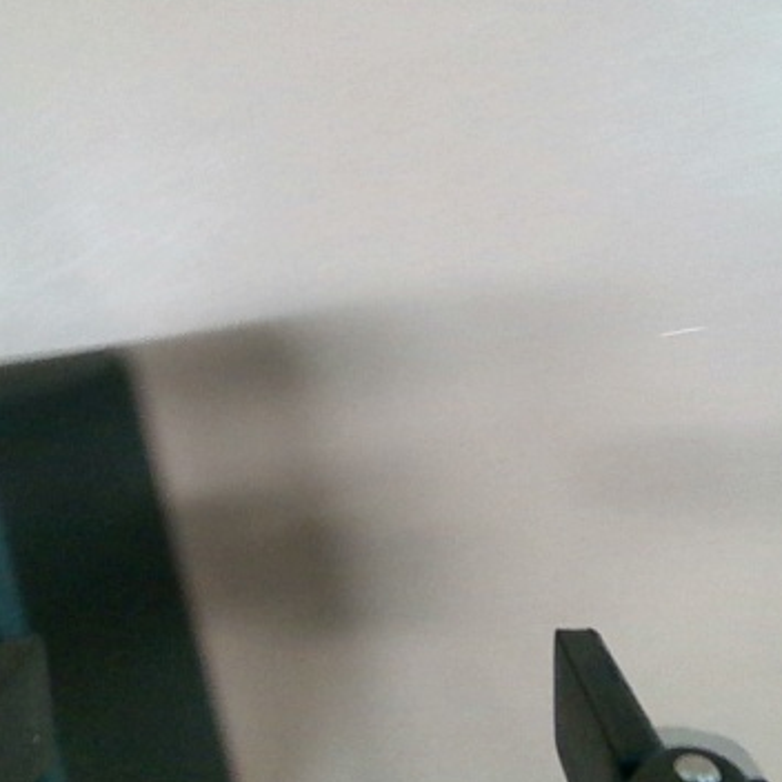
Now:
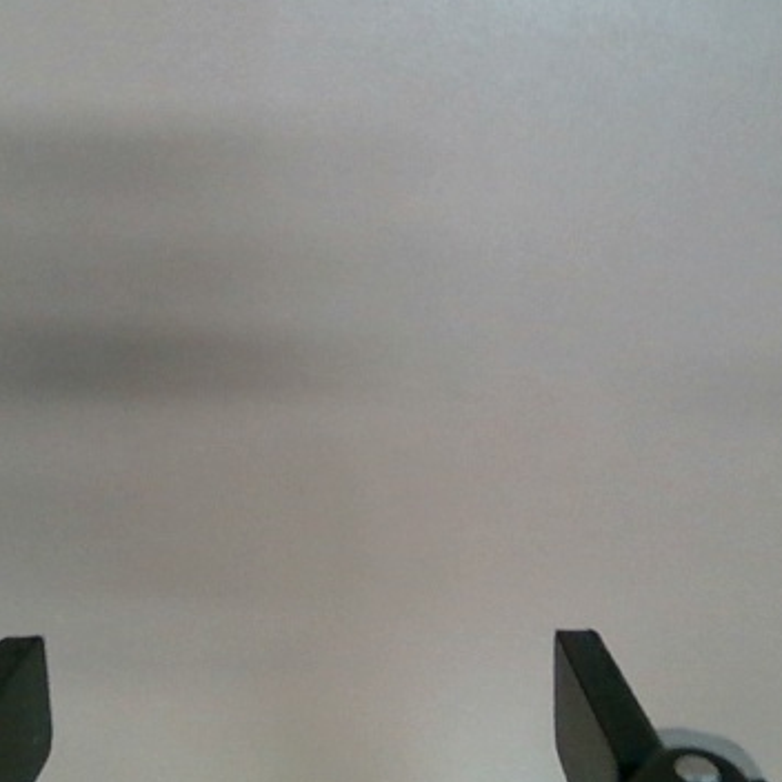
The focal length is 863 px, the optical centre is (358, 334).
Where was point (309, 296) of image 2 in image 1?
out of view
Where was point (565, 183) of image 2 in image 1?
out of view
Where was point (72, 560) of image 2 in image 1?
out of view
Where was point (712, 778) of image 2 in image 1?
on the gripper
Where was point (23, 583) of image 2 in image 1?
out of view
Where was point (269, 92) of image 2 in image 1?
out of view
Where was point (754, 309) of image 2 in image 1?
out of view
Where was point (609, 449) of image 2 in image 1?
out of view
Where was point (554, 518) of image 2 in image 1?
out of view
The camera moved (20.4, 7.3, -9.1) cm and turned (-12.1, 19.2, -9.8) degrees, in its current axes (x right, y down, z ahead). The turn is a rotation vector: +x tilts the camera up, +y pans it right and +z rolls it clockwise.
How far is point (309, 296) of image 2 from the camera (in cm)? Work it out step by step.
In image 1: out of view, so can't triangulate
Depth ≈ 40.3 cm
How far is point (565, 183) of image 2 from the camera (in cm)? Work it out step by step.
In image 1: out of view, so can't triangulate
Depth ≈ 38.8 cm
